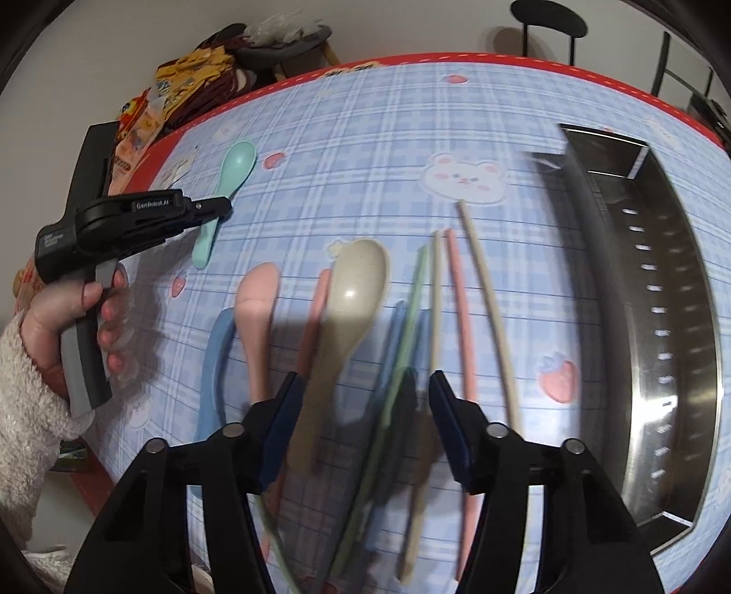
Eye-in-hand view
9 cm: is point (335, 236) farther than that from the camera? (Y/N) Y
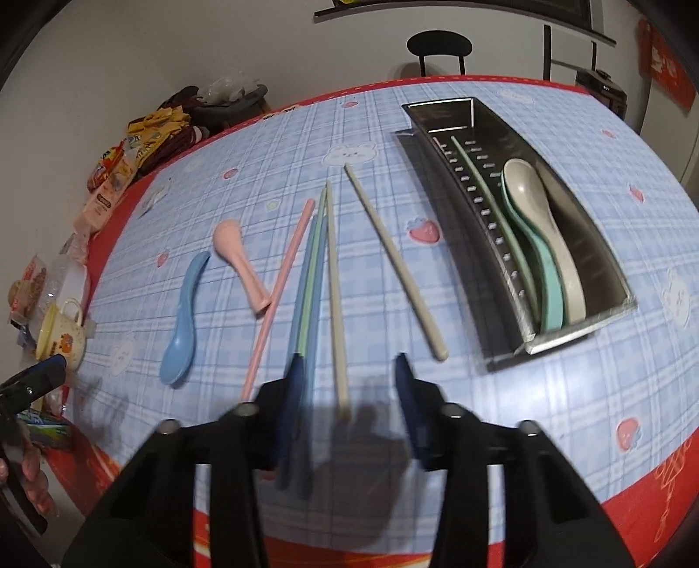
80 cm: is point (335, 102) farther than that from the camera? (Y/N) N
